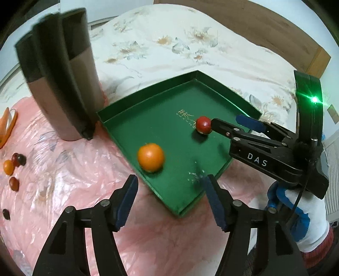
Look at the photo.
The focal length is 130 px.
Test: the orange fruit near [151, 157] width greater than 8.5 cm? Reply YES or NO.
NO
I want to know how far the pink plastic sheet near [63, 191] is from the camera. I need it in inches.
5.9 in
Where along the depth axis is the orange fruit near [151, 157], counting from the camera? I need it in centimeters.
16.6 cm
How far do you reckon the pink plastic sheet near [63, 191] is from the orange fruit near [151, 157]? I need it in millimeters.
162 mm
